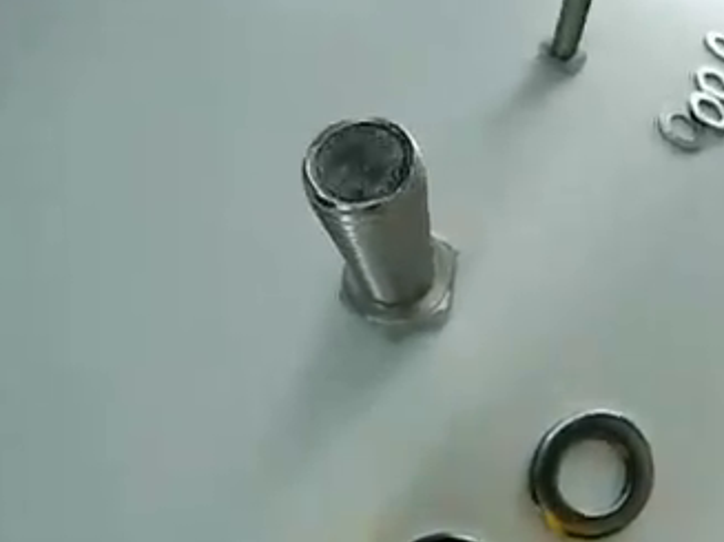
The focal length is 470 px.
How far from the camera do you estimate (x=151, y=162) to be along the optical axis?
169 millimetres

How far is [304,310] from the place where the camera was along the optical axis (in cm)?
13.7

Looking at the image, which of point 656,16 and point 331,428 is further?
point 656,16

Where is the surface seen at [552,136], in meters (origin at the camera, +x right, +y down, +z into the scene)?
(0.060, -0.047, 0.143)

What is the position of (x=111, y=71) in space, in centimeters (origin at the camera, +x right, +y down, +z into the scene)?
(-12.8, -10.7, 19.9)

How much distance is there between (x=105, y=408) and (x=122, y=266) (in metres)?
0.050

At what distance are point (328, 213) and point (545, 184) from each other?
0.091 metres

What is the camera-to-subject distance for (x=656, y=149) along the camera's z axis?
136 mm

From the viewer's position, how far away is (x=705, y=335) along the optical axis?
0.113 meters

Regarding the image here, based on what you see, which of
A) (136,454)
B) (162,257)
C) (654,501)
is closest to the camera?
(654,501)

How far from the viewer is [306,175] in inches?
2.86

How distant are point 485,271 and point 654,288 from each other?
52 millimetres

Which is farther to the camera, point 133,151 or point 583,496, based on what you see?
point 133,151

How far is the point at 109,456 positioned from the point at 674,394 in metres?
0.182

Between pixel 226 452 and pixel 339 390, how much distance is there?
40 mm

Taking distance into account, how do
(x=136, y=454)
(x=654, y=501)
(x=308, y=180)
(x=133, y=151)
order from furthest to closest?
(x=133, y=151) → (x=136, y=454) → (x=654, y=501) → (x=308, y=180)

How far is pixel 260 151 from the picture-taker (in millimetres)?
159

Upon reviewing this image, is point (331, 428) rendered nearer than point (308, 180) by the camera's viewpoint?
No

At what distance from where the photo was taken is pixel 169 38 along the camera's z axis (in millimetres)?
197

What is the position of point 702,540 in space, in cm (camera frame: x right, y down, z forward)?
(9.9, 7.5, 9.3)

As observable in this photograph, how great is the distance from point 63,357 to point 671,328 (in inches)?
8.24

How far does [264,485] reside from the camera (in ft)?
0.403

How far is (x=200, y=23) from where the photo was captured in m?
0.196
